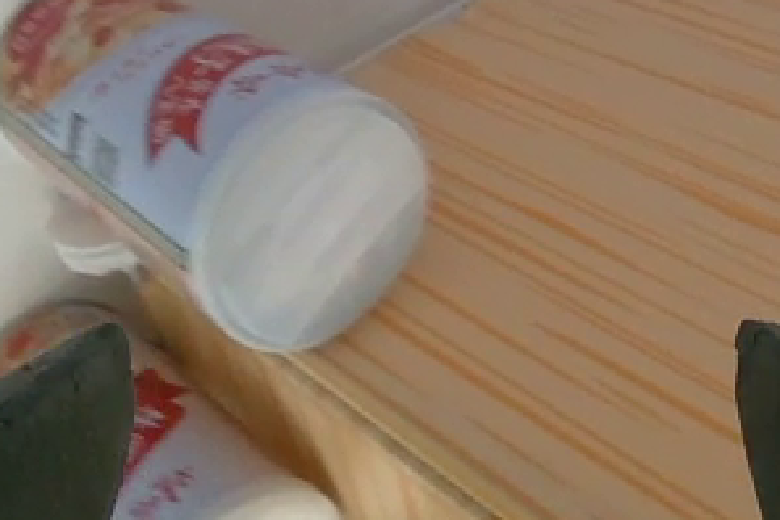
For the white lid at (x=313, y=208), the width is 64 millimetres.
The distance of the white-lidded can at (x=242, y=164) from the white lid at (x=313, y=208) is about 22 millimetres.
